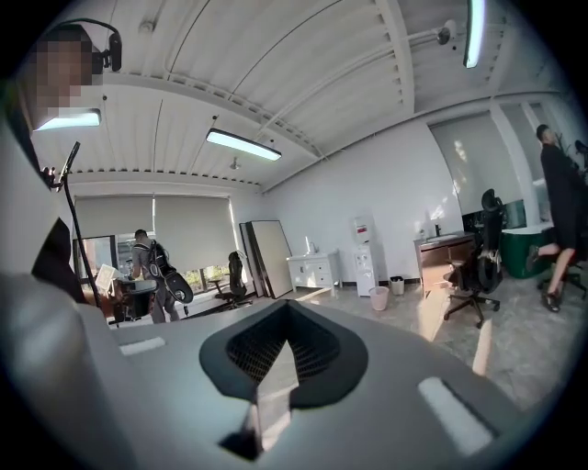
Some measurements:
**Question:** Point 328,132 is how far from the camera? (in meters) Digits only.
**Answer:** 2.21

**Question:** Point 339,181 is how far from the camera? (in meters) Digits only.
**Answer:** 2.69

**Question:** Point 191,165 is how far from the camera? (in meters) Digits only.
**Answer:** 2.25

